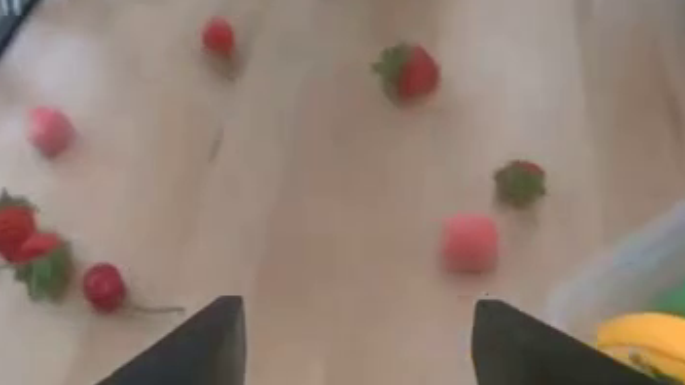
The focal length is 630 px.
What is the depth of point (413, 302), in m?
0.33
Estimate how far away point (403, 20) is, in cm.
48.5
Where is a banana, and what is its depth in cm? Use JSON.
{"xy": [680, 350], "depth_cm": 26.0}
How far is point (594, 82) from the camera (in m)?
0.41
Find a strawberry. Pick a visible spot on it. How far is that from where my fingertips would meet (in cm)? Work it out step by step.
Where the fingertips would meet: pixel (359, 348), depth: about 10.9 cm
Strawberry: pixel (407, 69), depth: about 41.6 cm
Forward = object depth - fingertip depth = 41.6 - 10.9 = 30.7 cm
Right of the fingertips: about 6.2 cm
Down from the fingertips: about -13.3 cm
Distance = sqrt(forward^2 + right^2 + down^2) = sqrt(30.7^2 + 6.2^2 + (-13.3)^2) = 34.0 cm
